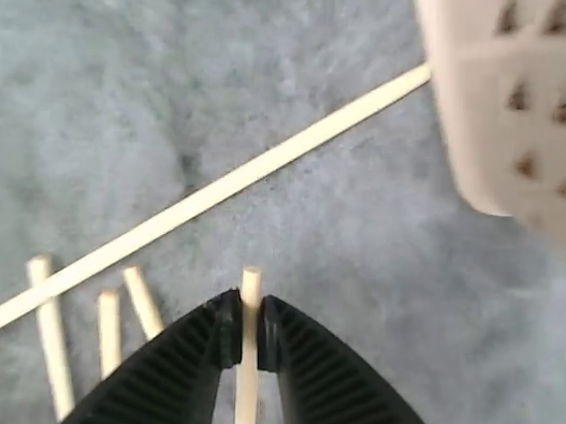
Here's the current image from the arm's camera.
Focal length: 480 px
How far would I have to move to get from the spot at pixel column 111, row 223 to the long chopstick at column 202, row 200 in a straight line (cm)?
2.8 centimeters
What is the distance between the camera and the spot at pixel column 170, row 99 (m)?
0.130 meters
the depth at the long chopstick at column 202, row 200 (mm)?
139 millimeters
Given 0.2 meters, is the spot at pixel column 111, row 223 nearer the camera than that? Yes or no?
Yes
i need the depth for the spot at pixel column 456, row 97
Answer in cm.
12.8 centimeters
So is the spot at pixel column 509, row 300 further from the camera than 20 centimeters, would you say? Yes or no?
No
